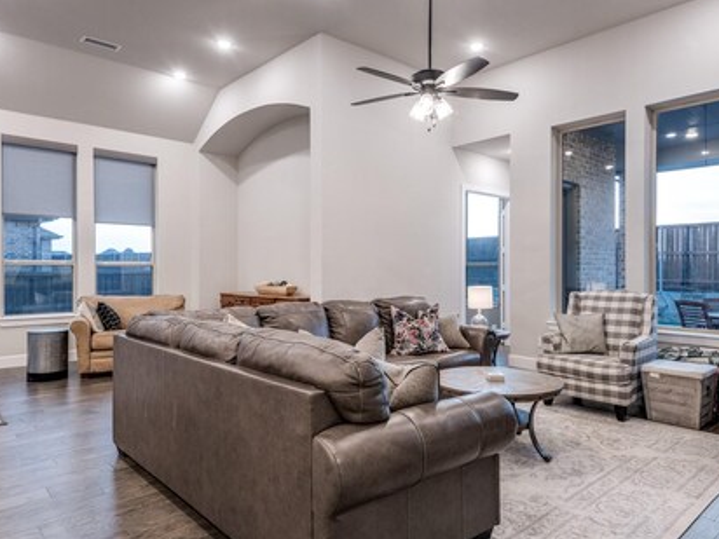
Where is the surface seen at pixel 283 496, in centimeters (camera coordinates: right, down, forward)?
(-27, 81, 184)

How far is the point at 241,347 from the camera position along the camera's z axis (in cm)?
227

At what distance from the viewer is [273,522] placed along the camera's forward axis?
6.26ft

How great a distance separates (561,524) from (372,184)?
4245mm

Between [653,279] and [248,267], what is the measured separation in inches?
212

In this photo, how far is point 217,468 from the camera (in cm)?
226

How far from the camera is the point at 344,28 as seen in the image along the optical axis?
17.9 feet

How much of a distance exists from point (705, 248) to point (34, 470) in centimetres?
576

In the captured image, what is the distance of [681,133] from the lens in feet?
16.8

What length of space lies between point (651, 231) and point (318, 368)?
4634 mm

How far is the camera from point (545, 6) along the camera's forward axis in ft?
16.3

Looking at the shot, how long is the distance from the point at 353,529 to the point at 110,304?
18.4 ft

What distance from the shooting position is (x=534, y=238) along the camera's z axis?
19.5 ft

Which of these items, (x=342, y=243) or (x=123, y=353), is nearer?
(x=123, y=353)

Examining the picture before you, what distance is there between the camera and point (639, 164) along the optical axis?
514 cm

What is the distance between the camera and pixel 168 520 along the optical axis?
2.53 metres

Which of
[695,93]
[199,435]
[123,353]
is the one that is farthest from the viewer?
[695,93]

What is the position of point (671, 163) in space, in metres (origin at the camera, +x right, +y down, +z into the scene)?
(3.20, -1.09, 5.20)

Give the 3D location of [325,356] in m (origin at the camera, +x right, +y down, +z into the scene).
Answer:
(-0.12, 0.32, 1.89)

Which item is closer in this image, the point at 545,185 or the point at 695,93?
the point at 695,93

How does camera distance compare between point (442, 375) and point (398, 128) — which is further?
point (398, 128)

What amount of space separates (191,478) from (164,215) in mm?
5910

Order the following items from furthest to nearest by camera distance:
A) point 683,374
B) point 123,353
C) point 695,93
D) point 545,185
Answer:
1. point 545,185
2. point 695,93
3. point 683,374
4. point 123,353
